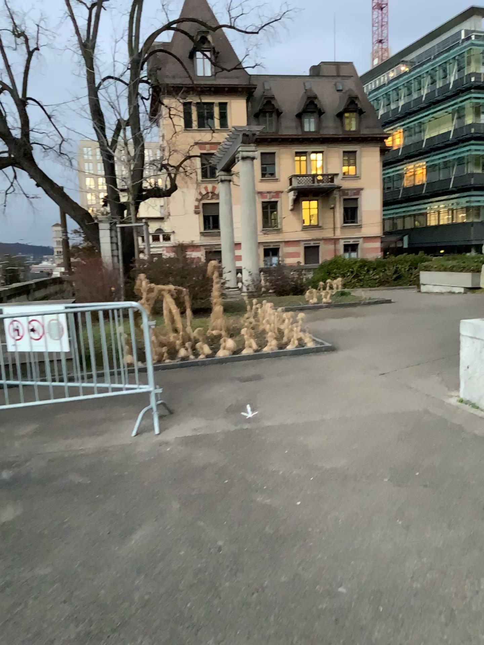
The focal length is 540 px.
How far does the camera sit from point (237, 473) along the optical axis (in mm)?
3602

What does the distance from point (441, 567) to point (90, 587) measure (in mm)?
1600

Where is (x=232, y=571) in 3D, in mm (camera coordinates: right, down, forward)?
(-42, 1198, 2500)

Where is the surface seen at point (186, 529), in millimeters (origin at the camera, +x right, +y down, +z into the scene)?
(-297, 1167, 2924)

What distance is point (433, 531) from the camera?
106 inches

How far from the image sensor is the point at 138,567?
2.60 metres

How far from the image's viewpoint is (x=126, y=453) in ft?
13.6

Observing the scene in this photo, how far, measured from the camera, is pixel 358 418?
4516 mm

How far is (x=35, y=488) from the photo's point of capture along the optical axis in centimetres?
363

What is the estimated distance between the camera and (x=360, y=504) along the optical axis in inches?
119

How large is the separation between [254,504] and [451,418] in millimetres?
2042

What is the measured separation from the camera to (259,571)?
2482 mm

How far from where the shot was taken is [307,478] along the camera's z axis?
3.42 metres

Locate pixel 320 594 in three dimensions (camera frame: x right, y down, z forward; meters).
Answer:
(0.34, 1.19, 2.28)

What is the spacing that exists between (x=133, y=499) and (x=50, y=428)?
1.85 metres
